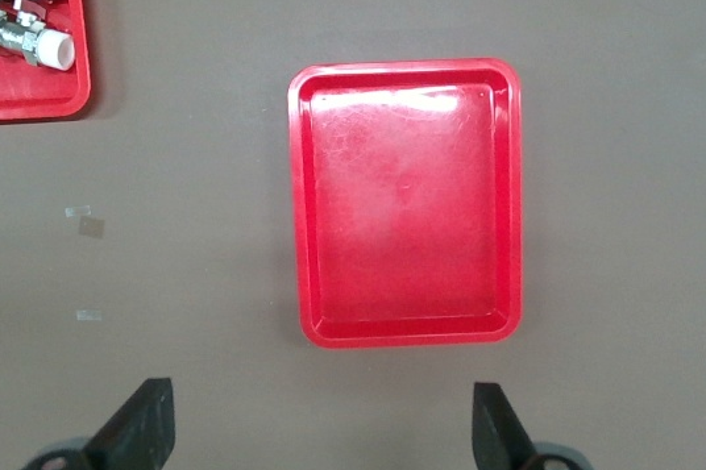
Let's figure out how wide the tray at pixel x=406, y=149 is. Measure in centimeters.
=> 26.2 cm
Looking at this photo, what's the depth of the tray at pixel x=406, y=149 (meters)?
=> 0.612 m
